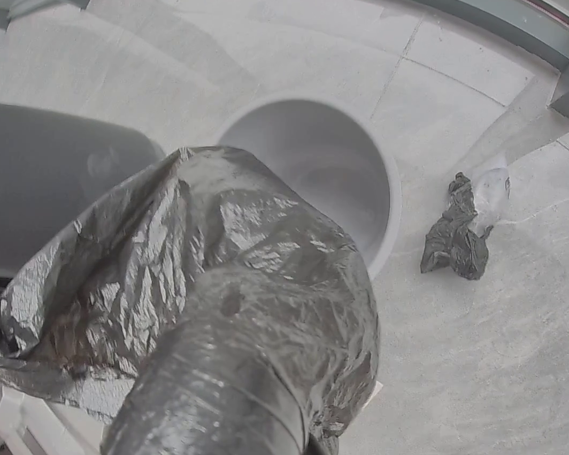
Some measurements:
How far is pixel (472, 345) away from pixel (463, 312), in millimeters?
67 millimeters
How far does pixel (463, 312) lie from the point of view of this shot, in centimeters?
41.7 centimeters
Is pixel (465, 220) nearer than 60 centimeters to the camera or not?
Yes
